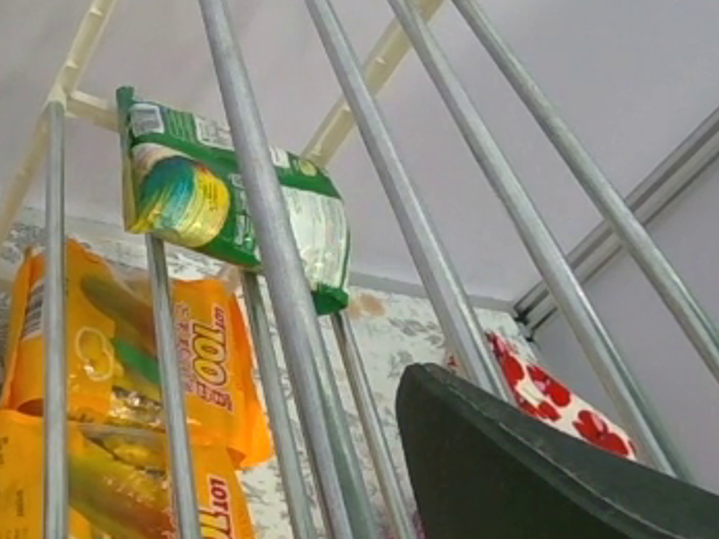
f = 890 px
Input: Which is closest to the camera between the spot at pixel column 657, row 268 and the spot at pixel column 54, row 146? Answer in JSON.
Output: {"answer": "spot at pixel column 657, row 268"}
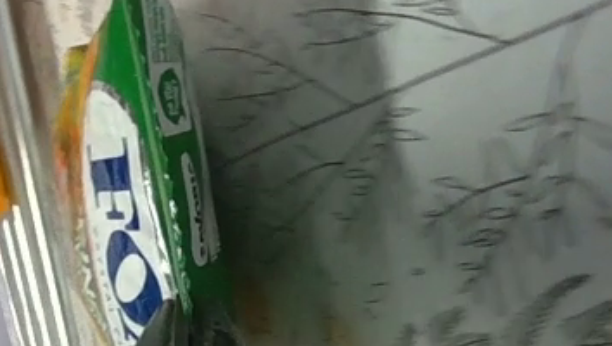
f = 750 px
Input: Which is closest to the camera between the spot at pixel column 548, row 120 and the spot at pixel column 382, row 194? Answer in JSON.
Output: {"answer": "spot at pixel column 548, row 120"}
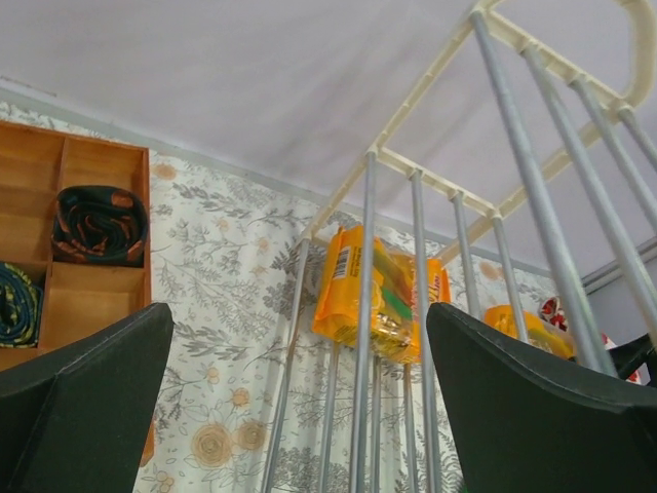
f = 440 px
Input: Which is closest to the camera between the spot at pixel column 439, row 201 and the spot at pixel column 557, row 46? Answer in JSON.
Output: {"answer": "spot at pixel column 557, row 46"}
